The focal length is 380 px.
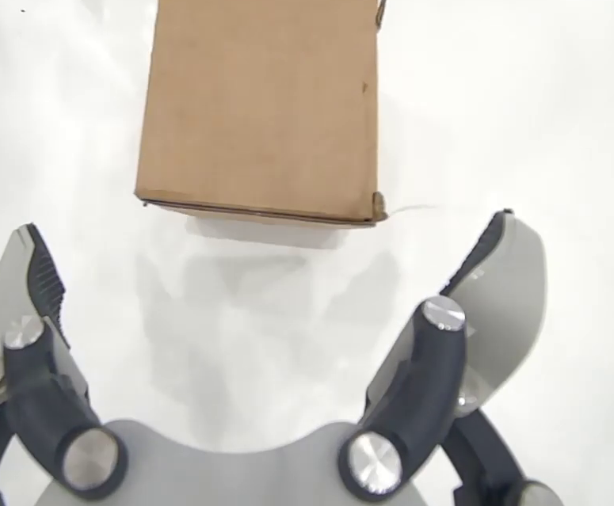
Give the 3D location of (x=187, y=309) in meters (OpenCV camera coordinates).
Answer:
(-0.069, 0.031, 0.211)

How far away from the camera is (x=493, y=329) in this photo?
0.09m

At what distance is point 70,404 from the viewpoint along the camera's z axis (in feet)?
0.21

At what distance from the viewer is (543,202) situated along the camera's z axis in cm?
22.2

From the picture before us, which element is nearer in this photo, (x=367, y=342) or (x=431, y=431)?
(x=431, y=431)

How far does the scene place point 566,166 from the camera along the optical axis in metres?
0.22

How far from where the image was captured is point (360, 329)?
218 mm

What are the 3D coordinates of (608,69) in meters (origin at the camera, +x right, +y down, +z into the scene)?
(0.179, -0.107, 0.221)

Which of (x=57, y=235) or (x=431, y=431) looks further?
(x=57, y=235)

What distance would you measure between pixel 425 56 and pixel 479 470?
209 mm

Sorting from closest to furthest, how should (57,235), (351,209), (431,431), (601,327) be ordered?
(431,431)
(351,209)
(57,235)
(601,327)

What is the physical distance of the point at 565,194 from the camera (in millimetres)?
222

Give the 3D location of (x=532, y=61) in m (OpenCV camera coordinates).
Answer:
(0.132, -0.111, 0.218)

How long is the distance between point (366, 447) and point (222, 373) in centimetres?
16.4

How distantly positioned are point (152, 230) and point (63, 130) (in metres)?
0.08

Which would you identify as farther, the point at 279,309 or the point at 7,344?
the point at 279,309

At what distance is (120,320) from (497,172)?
231 mm

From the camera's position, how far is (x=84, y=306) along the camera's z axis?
0.682ft

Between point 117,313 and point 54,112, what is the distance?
129 mm

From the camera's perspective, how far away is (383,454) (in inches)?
2.53

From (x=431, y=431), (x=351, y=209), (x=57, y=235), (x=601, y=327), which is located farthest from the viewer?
(x=601, y=327)

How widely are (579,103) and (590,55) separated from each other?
0.03 meters

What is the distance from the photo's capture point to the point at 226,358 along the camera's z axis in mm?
214
